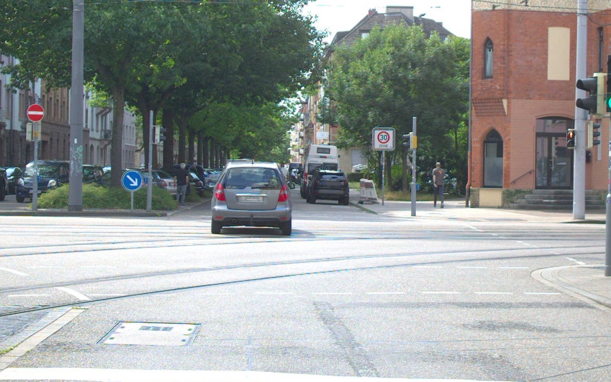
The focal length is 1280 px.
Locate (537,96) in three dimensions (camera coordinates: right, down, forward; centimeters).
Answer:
(895, -364, 4968)

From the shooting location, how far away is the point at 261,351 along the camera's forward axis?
34.0ft

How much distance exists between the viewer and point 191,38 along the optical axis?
5256 cm

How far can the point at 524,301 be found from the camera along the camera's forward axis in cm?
1509

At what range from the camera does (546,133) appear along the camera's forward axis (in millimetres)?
49773

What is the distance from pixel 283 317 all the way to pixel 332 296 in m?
2.25

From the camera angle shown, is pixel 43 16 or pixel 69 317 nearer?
pixel 69 317

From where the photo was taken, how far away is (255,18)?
4975 centimetres

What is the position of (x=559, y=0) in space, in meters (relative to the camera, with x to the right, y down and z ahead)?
(9.83, -7.33, 49.75)

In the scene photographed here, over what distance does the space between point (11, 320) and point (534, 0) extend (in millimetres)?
40192

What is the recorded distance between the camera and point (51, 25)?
148 feet

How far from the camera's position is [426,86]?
74.5 m

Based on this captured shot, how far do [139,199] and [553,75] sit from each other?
16.7 metres

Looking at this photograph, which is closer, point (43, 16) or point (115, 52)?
point (43, 16)

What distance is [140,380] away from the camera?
8.86 m

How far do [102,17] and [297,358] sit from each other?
34021mm

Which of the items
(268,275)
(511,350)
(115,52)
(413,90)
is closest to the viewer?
(511,350)

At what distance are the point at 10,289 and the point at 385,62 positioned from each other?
6013 cm

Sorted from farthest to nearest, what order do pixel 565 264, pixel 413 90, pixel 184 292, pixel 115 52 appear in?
pixel 413 90 > pixel 115 52 > pixel 565 264 > pixel 184 292

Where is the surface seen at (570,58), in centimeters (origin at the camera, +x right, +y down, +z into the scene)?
(1030, -511, 4998)

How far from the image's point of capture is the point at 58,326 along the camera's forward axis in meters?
11.6

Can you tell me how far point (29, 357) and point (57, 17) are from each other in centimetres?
3763
